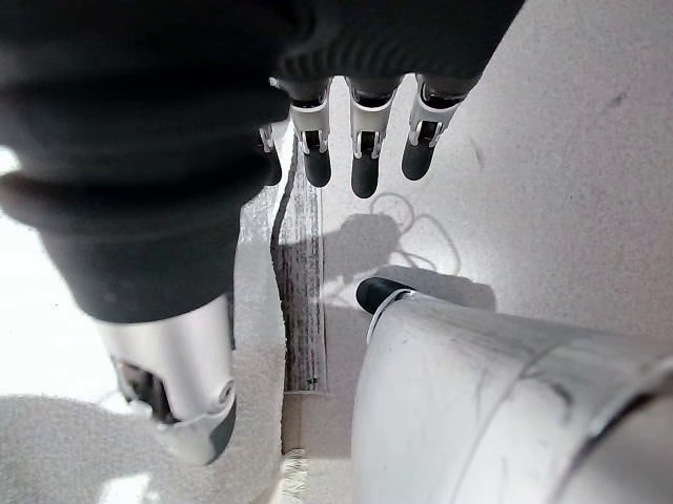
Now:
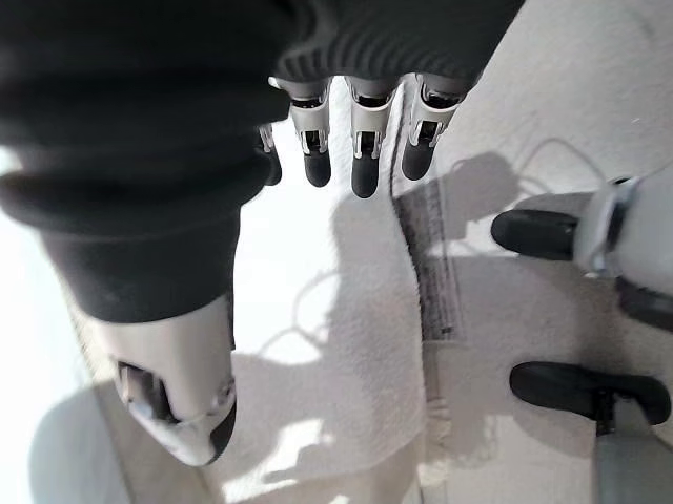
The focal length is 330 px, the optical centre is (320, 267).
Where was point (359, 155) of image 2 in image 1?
on the gripper
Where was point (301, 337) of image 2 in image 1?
hidden
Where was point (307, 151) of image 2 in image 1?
on the gripper
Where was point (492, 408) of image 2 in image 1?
[345, 458]
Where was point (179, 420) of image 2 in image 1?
on the gripper
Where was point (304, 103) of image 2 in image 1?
on the gripper
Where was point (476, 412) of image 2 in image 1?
[331, 462]
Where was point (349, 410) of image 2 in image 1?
[189, 470]
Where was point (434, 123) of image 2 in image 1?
on the gripper
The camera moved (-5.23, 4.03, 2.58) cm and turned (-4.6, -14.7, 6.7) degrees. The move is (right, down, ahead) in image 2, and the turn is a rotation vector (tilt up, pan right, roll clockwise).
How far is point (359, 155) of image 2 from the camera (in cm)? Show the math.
Same point in image 1: it moves with the camera, so can't triangulate
Depth by eye ≈ 16.9 cm
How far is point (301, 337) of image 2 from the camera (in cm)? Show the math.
Same point in image 1: hidden, so can't triangulate
Depth by eye ≈ 36.8 cm
